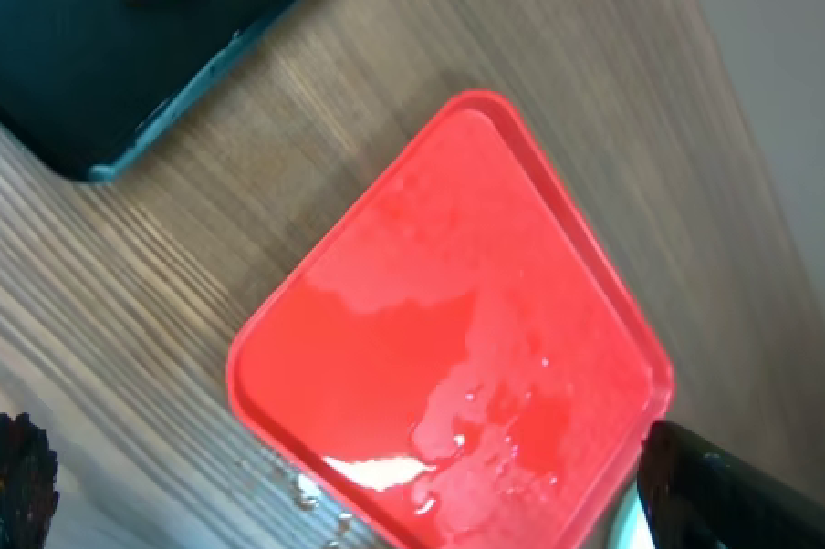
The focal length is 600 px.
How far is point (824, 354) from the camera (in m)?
0.736
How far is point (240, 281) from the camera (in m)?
0.381
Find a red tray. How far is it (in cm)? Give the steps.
Location: (451, 374)
Edges: (347, 507), (593, 237)
Size in pixels = sqrt((593 - 347)**2 + (507 - 237)**2) = 365 px
Actual size ~ 29.5 cm
Distance = focal length * actual size / size in pixels = 600 * 29.5 / 365 = 48.5 cm
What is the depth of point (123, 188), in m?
0.342
